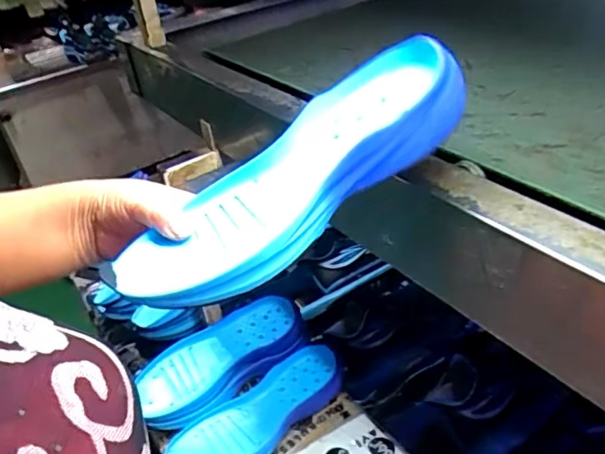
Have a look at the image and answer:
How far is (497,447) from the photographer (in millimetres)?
713

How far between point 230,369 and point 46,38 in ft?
6.160

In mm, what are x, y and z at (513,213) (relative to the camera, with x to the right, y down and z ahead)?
(138, -9, 347)

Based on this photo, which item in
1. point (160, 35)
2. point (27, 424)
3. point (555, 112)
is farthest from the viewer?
point (160, 35)

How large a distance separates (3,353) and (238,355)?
571 mm

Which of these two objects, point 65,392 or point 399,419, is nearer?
point 65,392

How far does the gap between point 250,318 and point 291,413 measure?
0.157 metres

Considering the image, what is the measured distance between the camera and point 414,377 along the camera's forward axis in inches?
30.77

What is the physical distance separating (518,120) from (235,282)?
0.297 m

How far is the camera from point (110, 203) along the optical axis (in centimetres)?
40.2

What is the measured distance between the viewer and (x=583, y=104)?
1.538 feet

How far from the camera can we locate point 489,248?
35.5cm

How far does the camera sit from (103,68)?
1.880m

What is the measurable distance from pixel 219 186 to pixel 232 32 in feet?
2.059

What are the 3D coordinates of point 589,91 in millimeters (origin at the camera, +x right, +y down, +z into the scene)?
(260, -123, 481)

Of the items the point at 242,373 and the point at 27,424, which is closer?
the point at 27,424

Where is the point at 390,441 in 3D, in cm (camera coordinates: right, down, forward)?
(11.3, 27.5, 68.1)

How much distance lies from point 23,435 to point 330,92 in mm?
273

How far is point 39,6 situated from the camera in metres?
2.028

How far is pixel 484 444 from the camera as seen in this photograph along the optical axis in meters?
0.720

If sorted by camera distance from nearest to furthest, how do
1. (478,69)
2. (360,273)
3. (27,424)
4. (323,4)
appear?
1. (27,424)
2. (478,69)
3. (323,4)
4. (360,273)

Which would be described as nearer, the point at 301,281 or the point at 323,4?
the point at 323,4

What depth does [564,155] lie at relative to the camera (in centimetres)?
40.1
